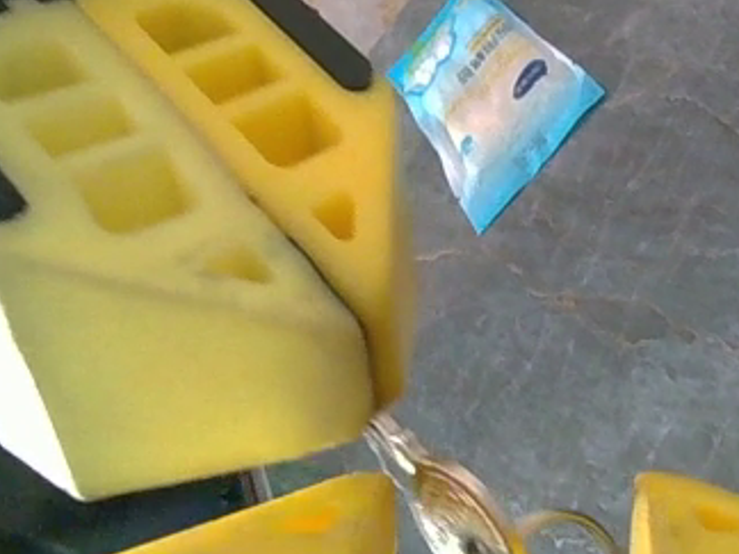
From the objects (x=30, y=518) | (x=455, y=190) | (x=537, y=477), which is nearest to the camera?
(x=537, y=477)

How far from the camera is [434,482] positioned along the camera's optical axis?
9.2cm

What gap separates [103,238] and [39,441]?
28 mm

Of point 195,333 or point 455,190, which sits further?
point 455,190

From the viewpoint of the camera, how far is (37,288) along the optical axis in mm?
89

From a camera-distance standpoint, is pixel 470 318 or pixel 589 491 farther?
pixel 470 318

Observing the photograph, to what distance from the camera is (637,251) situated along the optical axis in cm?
34.8

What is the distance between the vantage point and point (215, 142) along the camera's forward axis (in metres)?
0.101

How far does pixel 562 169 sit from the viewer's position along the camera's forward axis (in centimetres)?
40.8

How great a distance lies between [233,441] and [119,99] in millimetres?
40

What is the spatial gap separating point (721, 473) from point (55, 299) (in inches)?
9.68

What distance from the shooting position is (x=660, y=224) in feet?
1.130

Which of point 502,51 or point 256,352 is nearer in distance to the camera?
point 256,352

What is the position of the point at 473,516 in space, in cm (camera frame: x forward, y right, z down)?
(9.0, 1.0, 2.3)

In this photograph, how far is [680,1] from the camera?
390 mm

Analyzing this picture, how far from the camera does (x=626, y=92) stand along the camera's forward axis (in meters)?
0.394

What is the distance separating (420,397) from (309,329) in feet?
1.119

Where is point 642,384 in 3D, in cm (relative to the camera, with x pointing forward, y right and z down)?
(32.1, 10.0, 3.9)

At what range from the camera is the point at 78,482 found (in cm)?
10.1

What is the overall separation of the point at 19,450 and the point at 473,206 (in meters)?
0.349

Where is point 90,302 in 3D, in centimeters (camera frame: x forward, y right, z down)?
(8.9, -2.6, 0.2)

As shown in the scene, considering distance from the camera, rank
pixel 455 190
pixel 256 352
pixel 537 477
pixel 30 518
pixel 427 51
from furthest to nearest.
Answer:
pixel 427 51 → pixel 455 190 → pixel 30 518 → pixel 537 477 → pixel 256 352

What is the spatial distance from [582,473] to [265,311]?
265 millimetres
